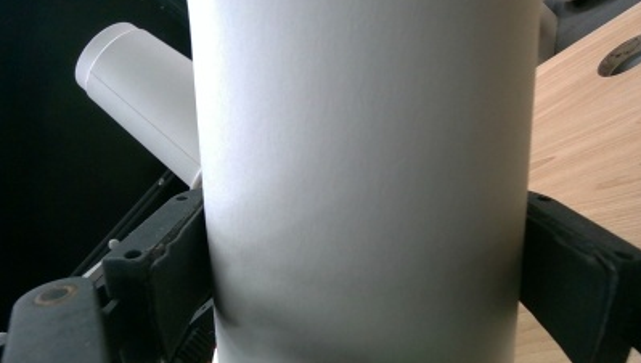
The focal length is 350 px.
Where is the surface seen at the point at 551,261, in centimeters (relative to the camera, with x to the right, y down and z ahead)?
(4.9, 1.7, 7.3)

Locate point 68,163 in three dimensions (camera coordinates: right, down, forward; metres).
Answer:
(-0.886, -0.065, 1.230)

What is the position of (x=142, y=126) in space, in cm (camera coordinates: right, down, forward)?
(-12.2, -3.8, 24.0)

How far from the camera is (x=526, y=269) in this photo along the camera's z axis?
8.1 centimetres

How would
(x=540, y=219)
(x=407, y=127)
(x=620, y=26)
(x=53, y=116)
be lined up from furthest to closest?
(x=53, y=116)
(x=620, y=26)
(x=540, y=219)
(x=407, y=127)

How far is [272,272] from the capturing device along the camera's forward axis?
0.07m

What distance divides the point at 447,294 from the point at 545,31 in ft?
6.56

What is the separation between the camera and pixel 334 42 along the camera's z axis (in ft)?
0.18

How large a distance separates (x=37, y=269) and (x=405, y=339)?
1516mm

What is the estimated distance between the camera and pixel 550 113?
35.5cm

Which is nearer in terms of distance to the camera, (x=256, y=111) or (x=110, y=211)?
(x=256, y=111)

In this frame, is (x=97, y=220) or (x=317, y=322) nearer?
(x=317, y=322)

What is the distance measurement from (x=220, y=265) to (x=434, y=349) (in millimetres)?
47

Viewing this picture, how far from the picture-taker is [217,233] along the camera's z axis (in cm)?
7.3

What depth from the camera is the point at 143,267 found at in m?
0.06

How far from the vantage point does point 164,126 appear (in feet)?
0.77

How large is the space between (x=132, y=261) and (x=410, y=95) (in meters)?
0.06

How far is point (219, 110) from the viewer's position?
2.59 inches

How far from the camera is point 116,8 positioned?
4.294 feet

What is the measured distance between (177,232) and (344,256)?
3.8cm

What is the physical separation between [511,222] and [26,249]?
153.0 cm

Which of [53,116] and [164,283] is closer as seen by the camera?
[164,283]

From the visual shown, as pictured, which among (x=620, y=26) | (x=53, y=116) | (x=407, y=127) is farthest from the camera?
(x=53, y=116)
